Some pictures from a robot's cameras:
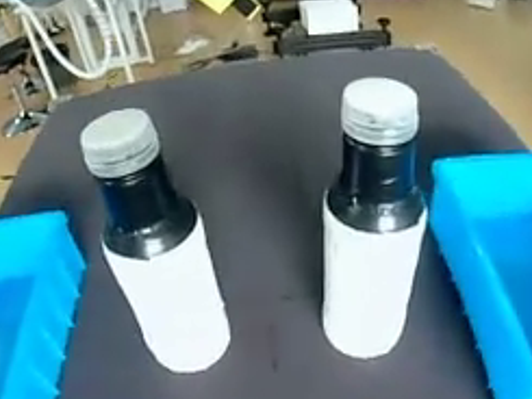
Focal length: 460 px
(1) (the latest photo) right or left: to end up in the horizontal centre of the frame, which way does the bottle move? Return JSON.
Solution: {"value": "right"}
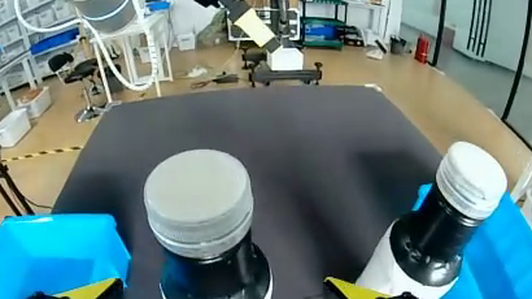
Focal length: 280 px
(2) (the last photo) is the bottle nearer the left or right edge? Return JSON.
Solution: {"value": "right"}
